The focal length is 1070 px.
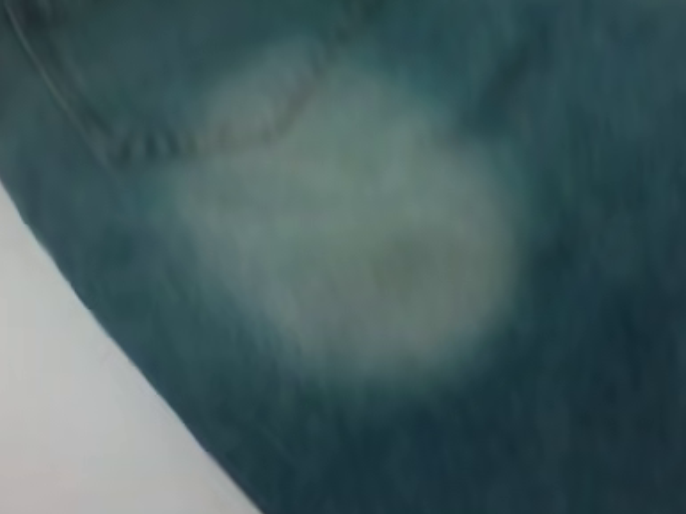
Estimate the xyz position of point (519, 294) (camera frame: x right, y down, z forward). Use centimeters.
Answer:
(5.2, 1.1, 31.6)

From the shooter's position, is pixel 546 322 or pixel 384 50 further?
pixel 384 50

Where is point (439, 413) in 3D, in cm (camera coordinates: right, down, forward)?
(2.7, 4.4, 30.1)

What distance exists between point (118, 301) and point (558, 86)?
16.2 cm

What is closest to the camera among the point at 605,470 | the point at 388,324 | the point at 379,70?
the point at 605,470

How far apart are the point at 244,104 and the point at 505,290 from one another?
13.6 centimetres

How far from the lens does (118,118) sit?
1.357 feet

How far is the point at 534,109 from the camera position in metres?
0.354

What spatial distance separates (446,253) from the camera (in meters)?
0.333

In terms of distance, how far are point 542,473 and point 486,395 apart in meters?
0.028

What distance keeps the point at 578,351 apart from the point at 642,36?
116mm

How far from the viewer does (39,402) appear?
34.5 centimetres

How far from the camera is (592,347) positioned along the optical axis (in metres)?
0.299

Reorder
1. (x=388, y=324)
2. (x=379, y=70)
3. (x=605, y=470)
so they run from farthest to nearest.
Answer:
(x=379, y=70) > (x=388, y=324) > (x=605, y=470)

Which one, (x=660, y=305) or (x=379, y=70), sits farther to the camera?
(x=379, y=70)

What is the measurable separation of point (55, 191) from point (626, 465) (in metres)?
0.229

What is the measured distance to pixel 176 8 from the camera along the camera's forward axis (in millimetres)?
443

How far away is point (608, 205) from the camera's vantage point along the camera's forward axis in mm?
324

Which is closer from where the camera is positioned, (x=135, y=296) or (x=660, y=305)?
(x=660, y=305)

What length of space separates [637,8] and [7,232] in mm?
235

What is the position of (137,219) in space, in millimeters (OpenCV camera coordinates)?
(-72, -13, 378)

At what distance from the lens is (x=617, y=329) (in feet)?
0.984

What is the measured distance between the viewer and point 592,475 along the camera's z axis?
10.95 inches
